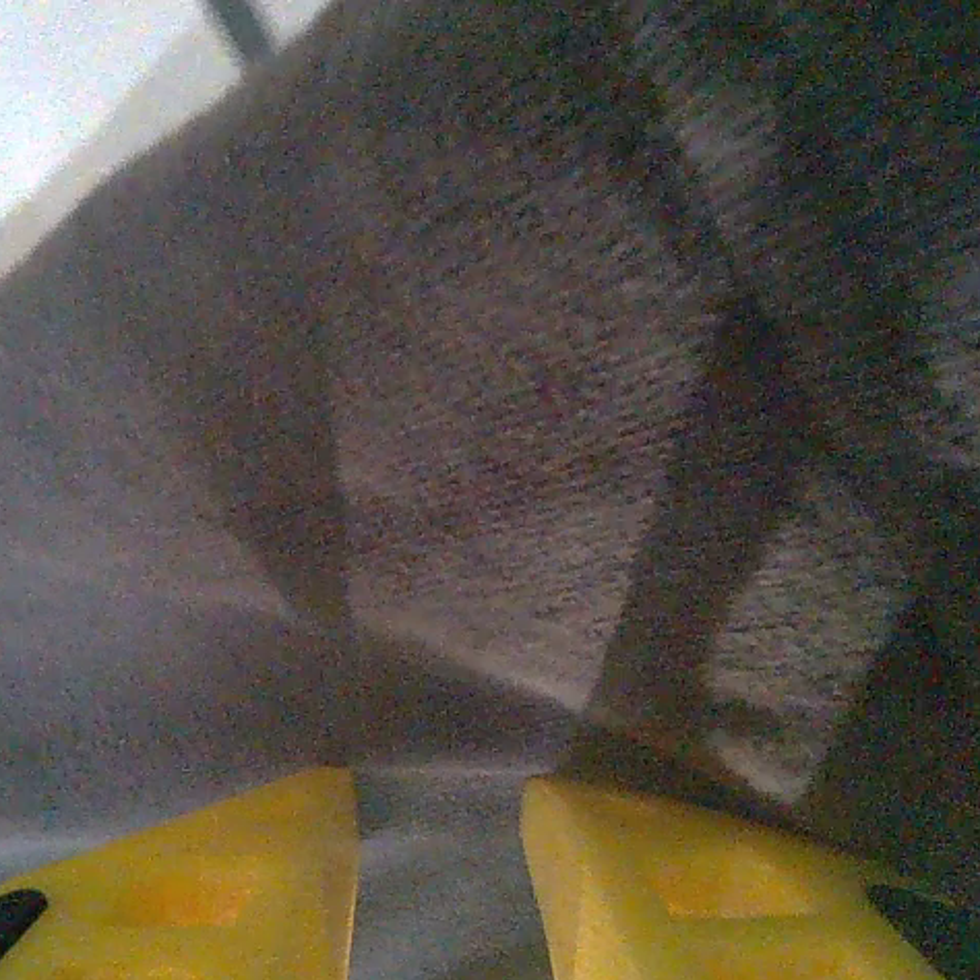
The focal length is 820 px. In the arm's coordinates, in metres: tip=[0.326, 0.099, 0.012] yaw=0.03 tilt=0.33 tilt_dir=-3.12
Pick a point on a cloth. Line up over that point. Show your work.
Cloth: at (540, 381)
Where the gripper would land: (454, 803)
Error right in the picture ≈ 0.009 m
Error up in the picture ≈ 0.051 m
Picture right, in the arm's axes = (cos(yaw), sin(yaw)) = (cos(0.03), sin(0.03)) = (1.000, 0.030)
Picture up, in the arm's axes = (-sin(yaw), cos(yaw)) = (-0.030, 1.000)
Move = error right × picture right + error up × picture up = 0.009 × (1.000, 0.030) + 0.051 × (-0.030, 1.000) = (0.007, 0.051) m
Target = tip + move = (0.326, 0.099) + (0.007, 0.051) = (0.333, 0.150) m
Length of the move = √(0.007² + 0.051²) = 0.051 m
Lined up to begin with (within 0.02 m)? 0.051 ≥ 0.02, so no
